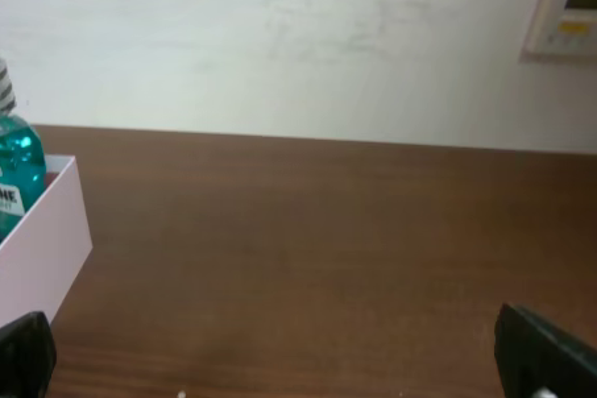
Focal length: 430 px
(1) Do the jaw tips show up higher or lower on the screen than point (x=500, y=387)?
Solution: In the camera image, the jaw tips appear higher than point (x=500, y=387).
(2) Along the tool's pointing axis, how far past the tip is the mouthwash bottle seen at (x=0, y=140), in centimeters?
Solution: I'd say 20.4 centimeters.
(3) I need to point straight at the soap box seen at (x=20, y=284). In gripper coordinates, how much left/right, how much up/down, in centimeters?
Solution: In the gripper frame, pointing the fingers straight at the soap box seen at (x=20, y=284) calls for a shift of 15.2 centimeters left and 10.2 centimeters down.
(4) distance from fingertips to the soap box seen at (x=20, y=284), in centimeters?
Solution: Around 23.3 centimeters to the soap box seen at (x=20, y=284).
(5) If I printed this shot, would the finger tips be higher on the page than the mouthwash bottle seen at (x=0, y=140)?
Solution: No.
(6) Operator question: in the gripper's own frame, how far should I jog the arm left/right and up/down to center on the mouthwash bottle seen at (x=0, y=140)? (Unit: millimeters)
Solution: The sideways and vertical offset from the gripper's axis to the mouthwash bottle seen at (x=0, y=140) is 179 millimeters left and 27 millimeters down.
